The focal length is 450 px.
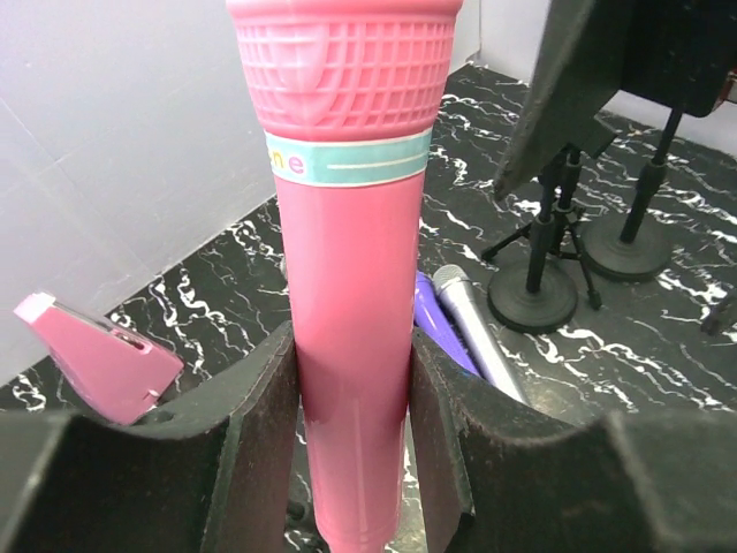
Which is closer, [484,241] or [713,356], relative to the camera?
[713,356]

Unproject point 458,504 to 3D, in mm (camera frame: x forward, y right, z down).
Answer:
(70, 15, 35)

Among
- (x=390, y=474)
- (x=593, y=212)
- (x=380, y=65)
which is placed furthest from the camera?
(x=593, y=212)

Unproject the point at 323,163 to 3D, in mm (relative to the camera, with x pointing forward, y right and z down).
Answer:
(88, -7, -23)

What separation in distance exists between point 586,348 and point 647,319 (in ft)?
0.275

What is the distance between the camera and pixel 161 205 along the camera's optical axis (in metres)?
0.688

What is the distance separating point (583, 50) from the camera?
0.161 m

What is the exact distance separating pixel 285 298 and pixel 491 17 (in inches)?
27.16

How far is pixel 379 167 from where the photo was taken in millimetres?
89

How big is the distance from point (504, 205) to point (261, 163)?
1.317 ft

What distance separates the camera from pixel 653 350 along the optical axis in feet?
1.678

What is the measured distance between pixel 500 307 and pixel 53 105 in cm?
59.7

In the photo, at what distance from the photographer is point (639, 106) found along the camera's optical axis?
733 mm

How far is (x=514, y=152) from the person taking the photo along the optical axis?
6.86 inches

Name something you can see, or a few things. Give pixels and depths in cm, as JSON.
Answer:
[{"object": "plain pink microphone", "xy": [351, 288], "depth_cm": 10.2}, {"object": "plain purple microphone", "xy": [443, 328], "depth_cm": 54.6}]

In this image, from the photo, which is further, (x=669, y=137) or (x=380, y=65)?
(x=669, y=137)

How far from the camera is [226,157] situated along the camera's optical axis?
713mm

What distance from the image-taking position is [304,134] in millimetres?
85
